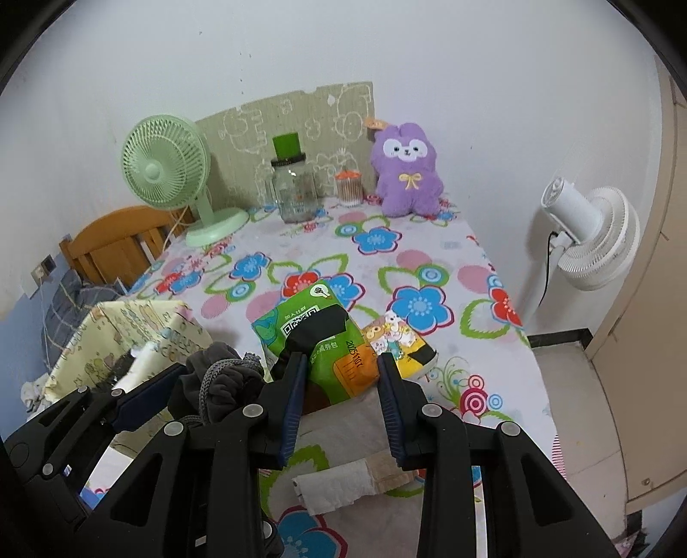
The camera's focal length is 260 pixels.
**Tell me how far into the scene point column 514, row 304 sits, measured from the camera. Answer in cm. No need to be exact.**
81

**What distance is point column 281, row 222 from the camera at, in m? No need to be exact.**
0.56

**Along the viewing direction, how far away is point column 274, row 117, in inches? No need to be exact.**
20

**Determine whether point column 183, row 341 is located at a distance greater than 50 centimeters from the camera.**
Nope.

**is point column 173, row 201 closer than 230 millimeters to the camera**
Nope.

